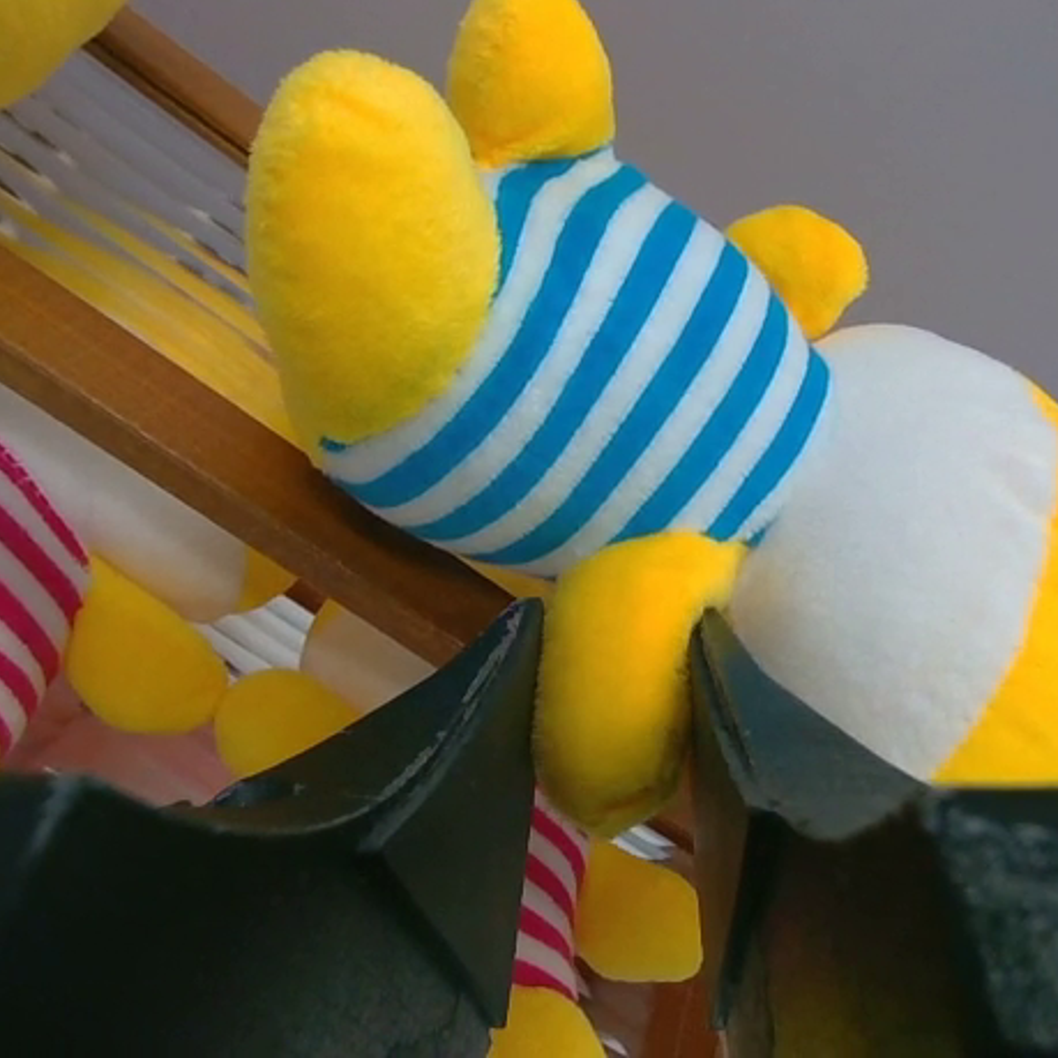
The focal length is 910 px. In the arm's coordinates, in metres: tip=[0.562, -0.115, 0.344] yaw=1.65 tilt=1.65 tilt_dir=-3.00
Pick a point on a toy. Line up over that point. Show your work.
Toy: pixel (565, 379)
Where the gripper would land: (619, 619)
Gap right in the picture ≈ -0.029 m
Gap up in the picture ≈ 0.012 m
Picture right, in the arm's axes = (cos(yaw), sin(yaw)) = (cos(1.65), sin(1.65)) = (-0.079, 0.997)
Picture up, in the arm's axes = (-sin(yaw), cos(yaw)) = (-0.997, -0.079)
Move = gap right × picture right + gap up × picture up = -0.029 × (-0.079, 0.997) + 0.012 × (-0.997, -0.079) = (-0.010, -0.030) m
New position = tip + move = (0.562, -0.115) + (-0.010, -0.030) = (0.552, -0.145) m
Length of the move = √((-0.010)² + (-0.030)²) = 0.032 m
Already lined up (within 0.02 m)? 0.032 ≥ 0.02, so no
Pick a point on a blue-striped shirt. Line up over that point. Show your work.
Blue-striped shirt: pixel (641, 390)
Where the gripper would land: (619, 619)
Gap right in the picture ≈ -0.018 m (measured in the arm's xy plane; from this camera angle, the point appears right of the landing spot)
Gap up in the picture ≈ 0.013 m
Picture right, in the arm's axes = (cos(yaw), sin(yaw)) = (cos(1.65), sin(1.65)) = (-0.079, 0.997)
Picture up, in the arm's axes = (-sin(yaw), cos(yaw)) = (-0.997, -0.079)
Move = gap right × picture right + gap up × picture up = -0.018 × (-0.079, 0.997) + 0.013 × (-0.997, -0.079) = (-0.012, -0.019) m
New position = tip + move = (0.562, -0.115) + (-0.012, -0.019) = (0.550, -0.134) m
Length of the move = √((-0.012)² + (-0.019)²) = 0.022 m
Already lined up (within 0.02 m)? 0.022 ≥ 0.02, so no
